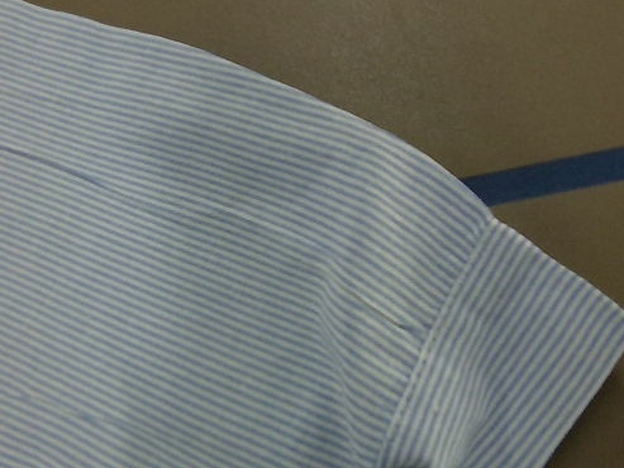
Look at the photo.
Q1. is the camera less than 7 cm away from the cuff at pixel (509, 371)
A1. no

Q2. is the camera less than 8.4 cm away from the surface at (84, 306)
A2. no

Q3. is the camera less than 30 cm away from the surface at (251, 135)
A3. yes

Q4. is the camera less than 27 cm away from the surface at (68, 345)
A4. yes

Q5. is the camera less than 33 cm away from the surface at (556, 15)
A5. yes

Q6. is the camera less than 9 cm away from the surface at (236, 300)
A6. no

